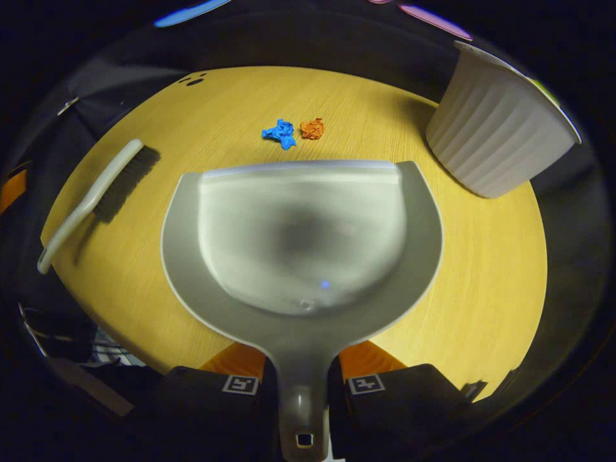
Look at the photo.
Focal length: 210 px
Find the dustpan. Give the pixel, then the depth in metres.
300,237, 0.163 meters
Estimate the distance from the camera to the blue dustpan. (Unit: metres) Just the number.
no blue dustpan in this image
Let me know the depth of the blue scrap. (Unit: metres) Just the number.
0.238
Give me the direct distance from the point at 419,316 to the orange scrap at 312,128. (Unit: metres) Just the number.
0.294
